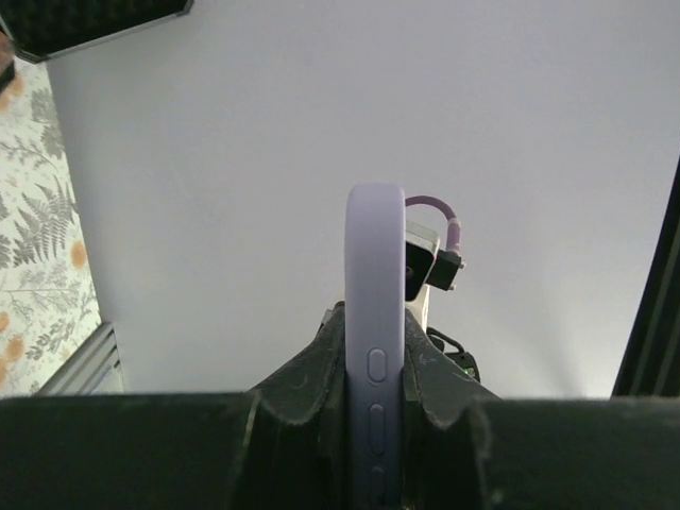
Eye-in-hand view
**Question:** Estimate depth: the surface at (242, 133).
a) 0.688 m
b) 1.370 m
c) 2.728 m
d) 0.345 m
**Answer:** a) 0.688 m

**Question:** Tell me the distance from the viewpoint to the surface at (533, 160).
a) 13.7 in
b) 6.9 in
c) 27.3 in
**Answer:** c) 27.3 in

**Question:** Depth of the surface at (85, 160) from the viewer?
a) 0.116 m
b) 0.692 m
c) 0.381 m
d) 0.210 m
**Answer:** b) 0.692 m

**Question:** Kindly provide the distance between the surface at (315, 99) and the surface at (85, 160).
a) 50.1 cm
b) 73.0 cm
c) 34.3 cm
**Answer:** c) 34.3 cm

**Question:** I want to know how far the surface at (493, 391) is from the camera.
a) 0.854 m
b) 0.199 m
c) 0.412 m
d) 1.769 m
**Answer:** a) 0.854 m

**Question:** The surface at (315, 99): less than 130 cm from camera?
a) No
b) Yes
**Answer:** b) Yes

